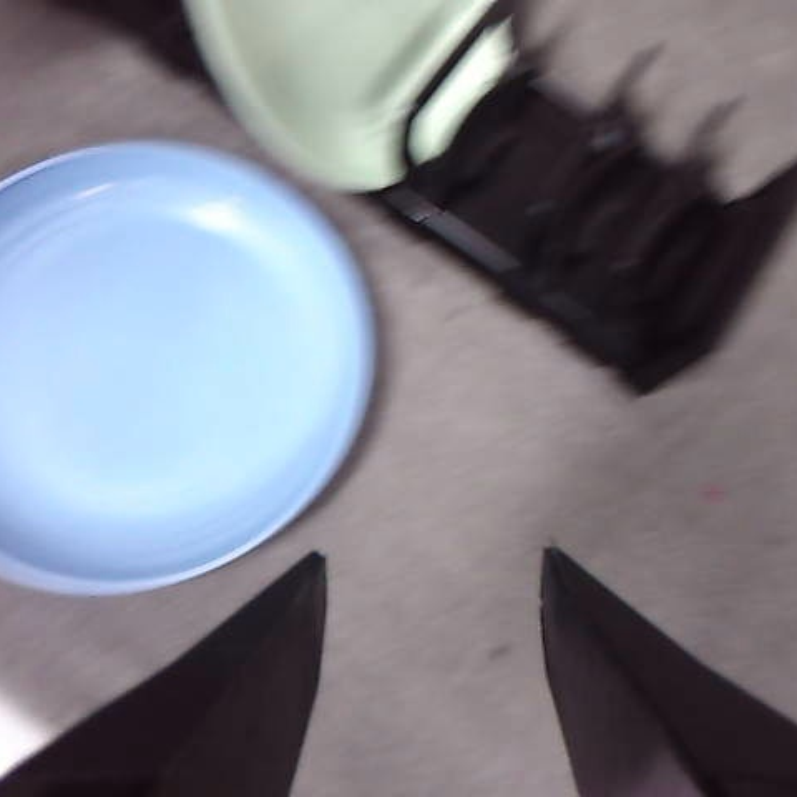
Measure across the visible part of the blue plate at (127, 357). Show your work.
Actual size ≈ 20.2 cm
Edge pixels: (132, 143), (132, 591)
Size in the image = 591 − 143 = 448 px
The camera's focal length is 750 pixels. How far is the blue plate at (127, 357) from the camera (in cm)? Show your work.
Distance from the camera = focal length × actual size ÷ size in the image = 750 × 20.2 ÷ 448 = 33.8 cm
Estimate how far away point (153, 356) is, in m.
0.349
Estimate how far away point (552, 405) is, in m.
0.376
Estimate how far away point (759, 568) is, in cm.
36.9
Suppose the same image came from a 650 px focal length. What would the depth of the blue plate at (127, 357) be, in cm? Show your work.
Distance from the camera = focal length × actual size ÷ size in the image = 650 × 20.2 ÷ 448 = 29.3 cm
